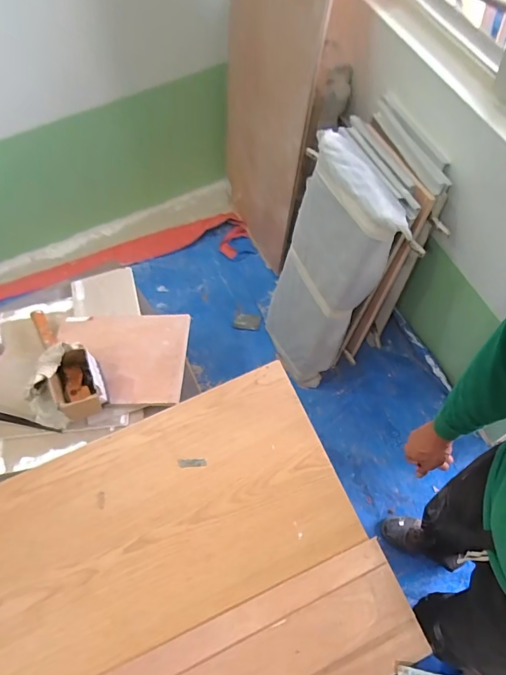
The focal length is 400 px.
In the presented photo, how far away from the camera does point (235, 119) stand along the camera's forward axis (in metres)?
1.487

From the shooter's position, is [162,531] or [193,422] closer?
[162,531]

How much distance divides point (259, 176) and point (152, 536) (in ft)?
4.350

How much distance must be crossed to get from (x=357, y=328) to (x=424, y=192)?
1.808 feet

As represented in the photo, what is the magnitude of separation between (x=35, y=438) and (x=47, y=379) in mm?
214

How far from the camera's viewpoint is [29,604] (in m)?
0.817

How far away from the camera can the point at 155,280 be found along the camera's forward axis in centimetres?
200.0

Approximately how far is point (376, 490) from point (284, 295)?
0.803 meters

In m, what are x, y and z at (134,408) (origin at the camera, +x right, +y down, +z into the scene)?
(-0.301, 0.202, 1.110)

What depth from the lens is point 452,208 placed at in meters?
1.106

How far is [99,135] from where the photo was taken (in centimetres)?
191.5

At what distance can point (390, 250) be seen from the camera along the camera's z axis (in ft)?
3.757

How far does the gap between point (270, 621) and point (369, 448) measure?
0.837m

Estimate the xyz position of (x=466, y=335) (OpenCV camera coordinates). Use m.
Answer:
(0.746, -0.002, 1.295)

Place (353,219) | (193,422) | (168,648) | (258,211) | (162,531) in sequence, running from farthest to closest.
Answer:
1. (258,211)
2. (353,219)
3. (193,422)
4. (162,531)
5. (168,648)

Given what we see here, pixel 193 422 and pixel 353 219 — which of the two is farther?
pixel 353 219

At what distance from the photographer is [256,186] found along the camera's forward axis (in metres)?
1.730

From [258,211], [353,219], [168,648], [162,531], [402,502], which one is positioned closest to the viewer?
[168,648]

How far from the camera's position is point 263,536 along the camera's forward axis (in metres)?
0.783

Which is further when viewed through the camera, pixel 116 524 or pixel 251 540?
pixel 116 524

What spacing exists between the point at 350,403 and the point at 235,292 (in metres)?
0.720

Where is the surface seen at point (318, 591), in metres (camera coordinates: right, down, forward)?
(0.124, 0.486, 0.679)

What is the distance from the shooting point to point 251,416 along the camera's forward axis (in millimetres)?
920
